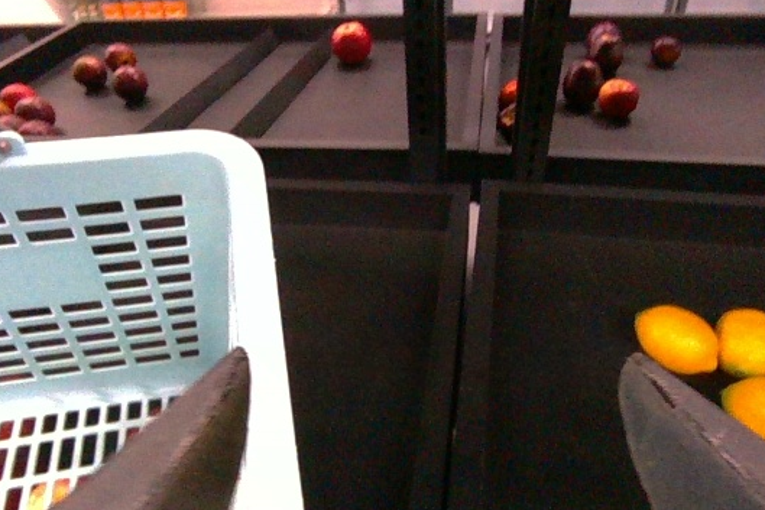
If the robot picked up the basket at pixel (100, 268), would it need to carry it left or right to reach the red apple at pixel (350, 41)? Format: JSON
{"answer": "right"}
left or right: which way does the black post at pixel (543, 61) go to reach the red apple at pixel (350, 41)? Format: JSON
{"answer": "left"}
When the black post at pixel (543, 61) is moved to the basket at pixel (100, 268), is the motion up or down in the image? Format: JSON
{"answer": "down"}
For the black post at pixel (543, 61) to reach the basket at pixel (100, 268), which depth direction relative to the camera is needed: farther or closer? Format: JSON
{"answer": "closer"}
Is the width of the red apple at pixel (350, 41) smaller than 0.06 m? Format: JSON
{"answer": false}
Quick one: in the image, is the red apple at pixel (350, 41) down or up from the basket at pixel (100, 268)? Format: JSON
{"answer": "up"}
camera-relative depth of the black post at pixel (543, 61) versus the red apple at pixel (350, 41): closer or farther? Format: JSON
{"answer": "closer"}
